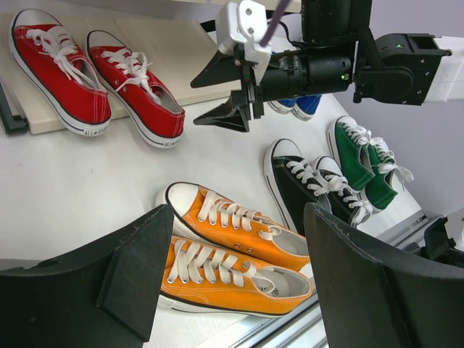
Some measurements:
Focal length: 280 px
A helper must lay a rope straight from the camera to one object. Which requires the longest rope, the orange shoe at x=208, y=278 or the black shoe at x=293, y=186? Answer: the black shoe
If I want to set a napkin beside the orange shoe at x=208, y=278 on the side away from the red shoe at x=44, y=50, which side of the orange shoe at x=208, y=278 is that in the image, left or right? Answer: right
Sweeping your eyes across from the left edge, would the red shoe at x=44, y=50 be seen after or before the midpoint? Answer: before
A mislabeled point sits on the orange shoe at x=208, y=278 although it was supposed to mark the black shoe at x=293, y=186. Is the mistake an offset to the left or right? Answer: left
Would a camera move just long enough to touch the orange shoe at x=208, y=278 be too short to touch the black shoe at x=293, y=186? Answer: yes
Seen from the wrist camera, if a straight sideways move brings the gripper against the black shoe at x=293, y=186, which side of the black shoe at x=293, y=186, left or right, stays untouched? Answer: right
